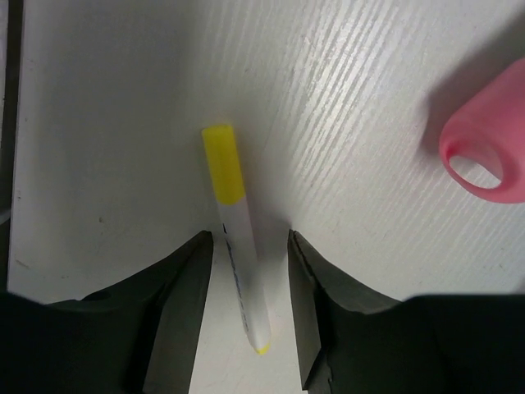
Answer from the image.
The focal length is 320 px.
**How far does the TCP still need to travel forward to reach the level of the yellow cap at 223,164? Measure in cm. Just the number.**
1.0

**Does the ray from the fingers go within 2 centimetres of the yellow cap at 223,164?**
No.

